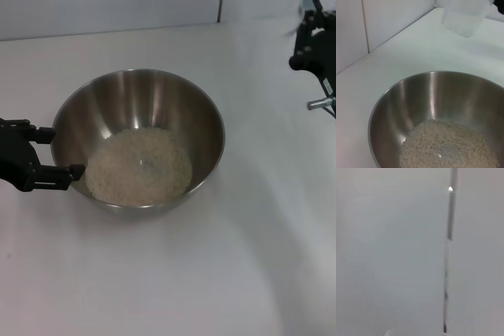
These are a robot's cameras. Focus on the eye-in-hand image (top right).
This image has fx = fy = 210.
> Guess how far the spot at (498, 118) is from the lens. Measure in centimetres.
34.2 cm
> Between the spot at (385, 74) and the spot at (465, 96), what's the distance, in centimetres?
19.8 cm
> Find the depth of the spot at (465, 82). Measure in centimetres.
36.5 cm
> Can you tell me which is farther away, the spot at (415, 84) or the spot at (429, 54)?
the spot at (429, 54)
